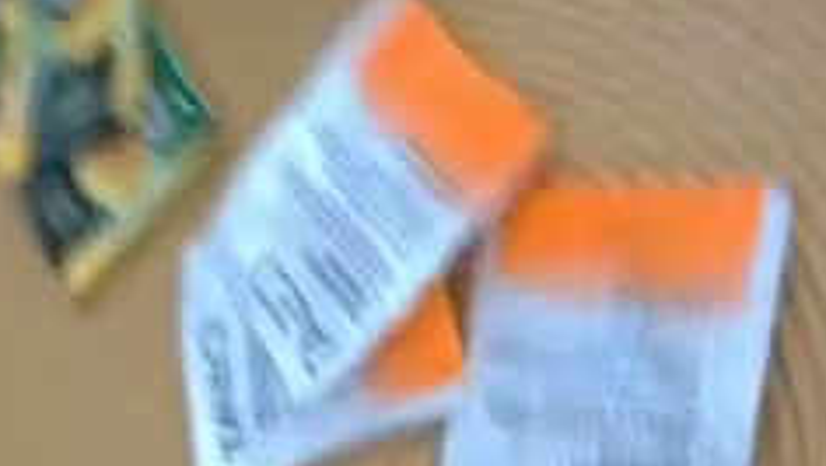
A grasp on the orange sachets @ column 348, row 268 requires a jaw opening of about 0.079 m.
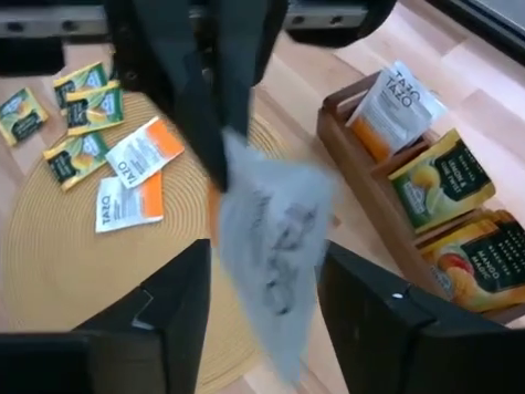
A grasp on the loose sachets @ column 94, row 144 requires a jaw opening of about 0.071 m.
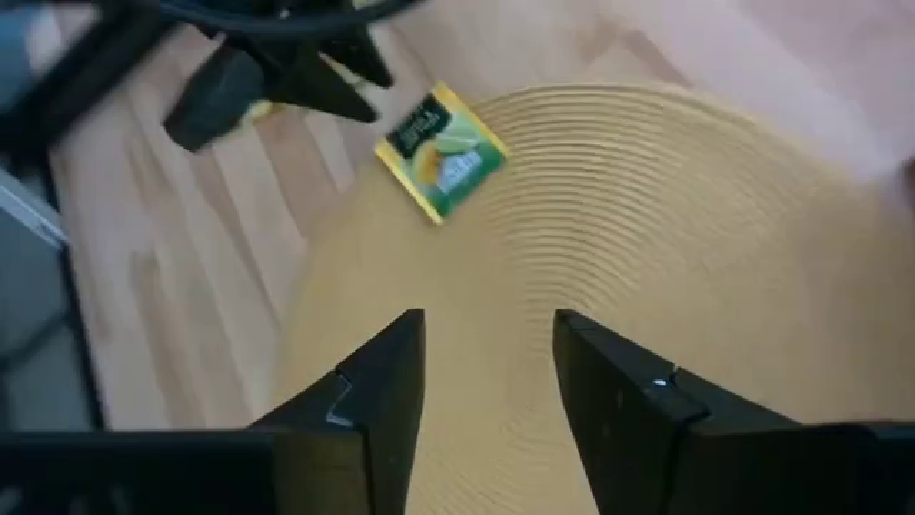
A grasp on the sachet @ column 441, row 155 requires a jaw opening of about 0.067 m.
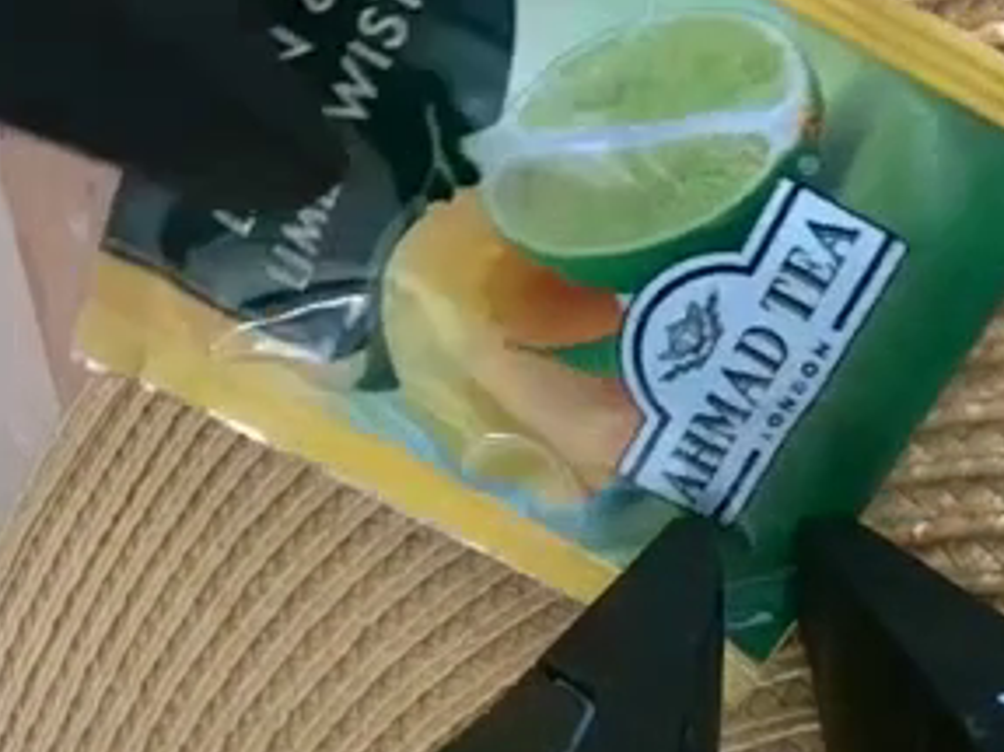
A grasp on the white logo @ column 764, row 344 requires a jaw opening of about 0.017 m.
